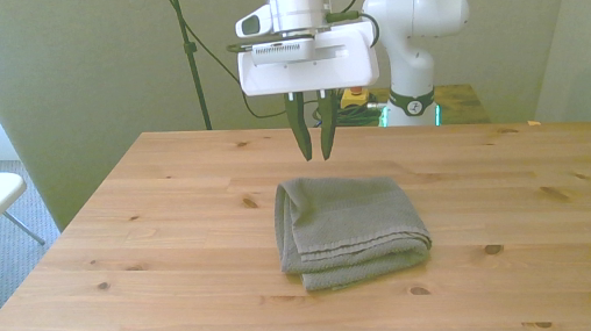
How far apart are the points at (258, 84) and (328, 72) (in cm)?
10.8
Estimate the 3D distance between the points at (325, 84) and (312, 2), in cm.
10.3
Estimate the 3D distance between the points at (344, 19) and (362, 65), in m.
0.066
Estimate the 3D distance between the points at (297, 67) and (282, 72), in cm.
2.4
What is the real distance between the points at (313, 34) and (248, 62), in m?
0.107
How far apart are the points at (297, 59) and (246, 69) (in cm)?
8.1
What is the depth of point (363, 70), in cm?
58.6
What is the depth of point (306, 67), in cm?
61.3
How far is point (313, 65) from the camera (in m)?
0.609
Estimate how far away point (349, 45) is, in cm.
58.5
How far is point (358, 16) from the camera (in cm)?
58.4
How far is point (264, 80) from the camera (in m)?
0.640
